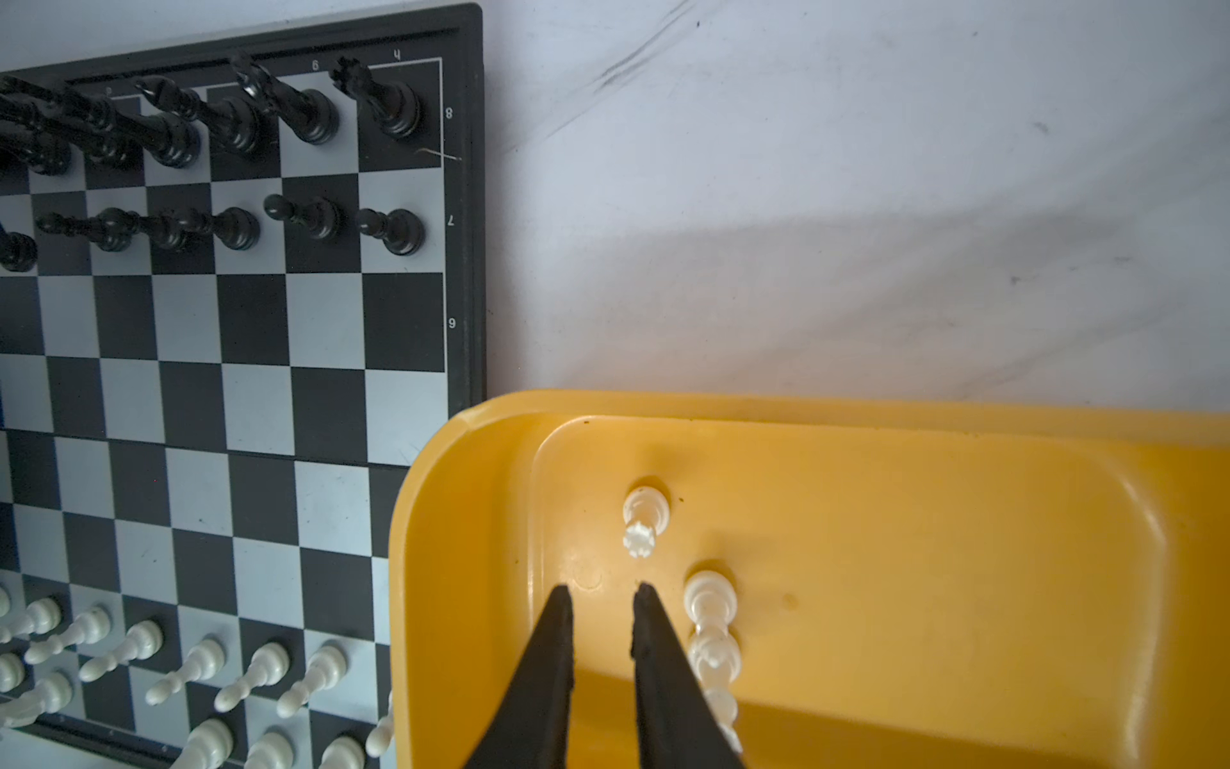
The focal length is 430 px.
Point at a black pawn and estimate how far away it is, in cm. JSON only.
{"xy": [399, 228], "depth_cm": 15.4}
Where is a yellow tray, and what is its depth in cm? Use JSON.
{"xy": [975, 564], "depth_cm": 14.7}
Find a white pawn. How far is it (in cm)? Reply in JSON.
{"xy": [207, 658], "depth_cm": 19.4}
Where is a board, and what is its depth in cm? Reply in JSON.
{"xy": [228, 393], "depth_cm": 18.6}
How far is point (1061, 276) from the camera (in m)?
0.139
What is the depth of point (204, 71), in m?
0.177
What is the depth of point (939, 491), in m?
0.148
